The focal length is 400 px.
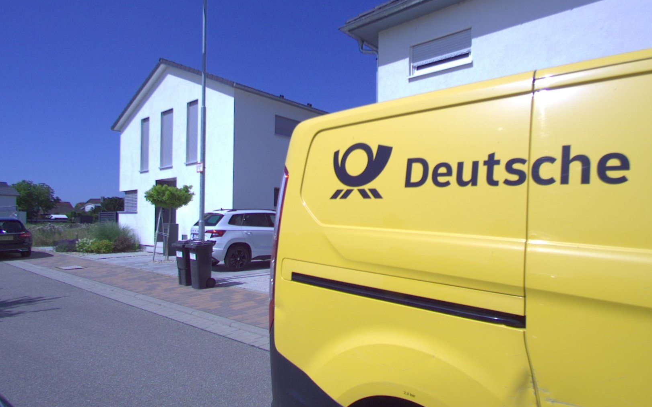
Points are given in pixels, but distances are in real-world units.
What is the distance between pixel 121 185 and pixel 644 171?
20.7 metres

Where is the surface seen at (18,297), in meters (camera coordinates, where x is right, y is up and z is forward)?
(-5.73, -1.70, 7.39)

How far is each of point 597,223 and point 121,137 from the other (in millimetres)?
20973

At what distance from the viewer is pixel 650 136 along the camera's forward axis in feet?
3.69

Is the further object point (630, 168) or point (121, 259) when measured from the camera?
point (121, 259)

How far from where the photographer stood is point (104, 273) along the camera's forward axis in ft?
33.7

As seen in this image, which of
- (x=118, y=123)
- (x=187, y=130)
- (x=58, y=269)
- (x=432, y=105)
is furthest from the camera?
(x=118, y=123)

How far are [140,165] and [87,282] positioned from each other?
31.9 feet

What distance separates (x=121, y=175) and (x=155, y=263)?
27.6ft

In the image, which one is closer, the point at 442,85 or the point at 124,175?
the point at 442,85

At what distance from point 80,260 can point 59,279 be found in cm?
441

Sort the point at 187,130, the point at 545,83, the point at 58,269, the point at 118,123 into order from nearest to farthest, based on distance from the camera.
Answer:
the point at 545,83
the point at 58,269
the point at 187,130
the point at 118,123

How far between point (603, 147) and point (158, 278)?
31.8ft

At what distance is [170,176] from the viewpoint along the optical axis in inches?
624

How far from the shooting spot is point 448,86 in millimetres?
1451

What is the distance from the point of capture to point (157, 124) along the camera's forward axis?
1665 centimetres

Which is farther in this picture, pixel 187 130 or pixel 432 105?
pixel 187 130

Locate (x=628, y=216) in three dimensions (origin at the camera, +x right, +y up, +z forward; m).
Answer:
(0.82, -0.03, 1.09)

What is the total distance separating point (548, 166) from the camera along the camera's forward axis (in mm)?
1340

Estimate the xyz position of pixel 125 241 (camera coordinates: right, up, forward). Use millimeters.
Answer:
(-8197, -1517, 16277)

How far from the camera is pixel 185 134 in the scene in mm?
15196

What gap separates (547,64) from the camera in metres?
1.31

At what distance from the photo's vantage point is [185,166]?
1511 centimetres
